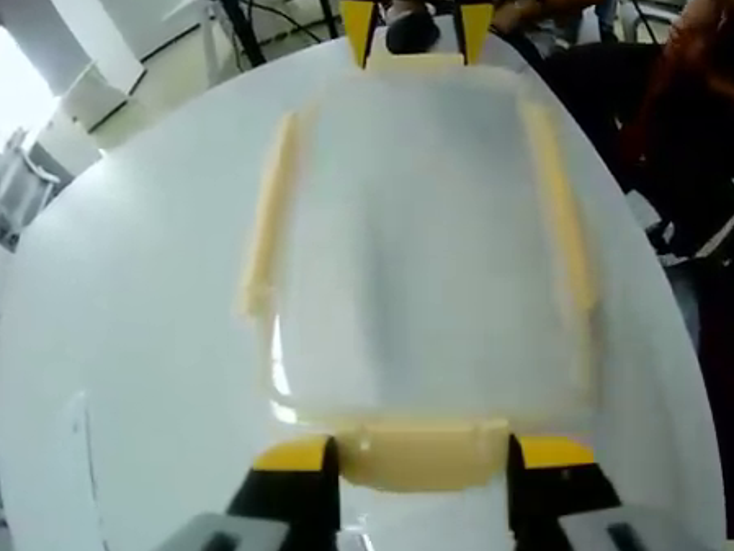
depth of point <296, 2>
I'd say 92.6 in.

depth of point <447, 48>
I'd say 13.7 in.

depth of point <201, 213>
I'd say 12.8 in.

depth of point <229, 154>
I'd say 14.0 in.

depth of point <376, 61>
I'd say 7.7 in.

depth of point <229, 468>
I'd say 8.3 in.

